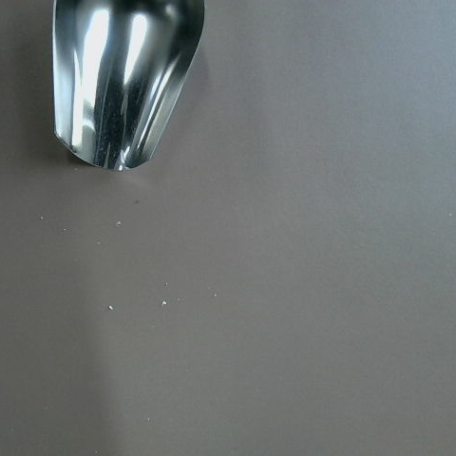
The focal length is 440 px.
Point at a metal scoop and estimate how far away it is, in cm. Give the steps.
Pixel: (124, 80)
Edges: (52, 85), (182, 85)
Size in the image = 182 − 52 = 130 px
Real size ≈ 8.7 cm
Distance = focal length × real size ÷ size in the image = 440 × 8.7 ÷ 130 = 29.4 cm
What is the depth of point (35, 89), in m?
0.319
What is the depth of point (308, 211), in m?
0.323
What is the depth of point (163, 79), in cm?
29.9
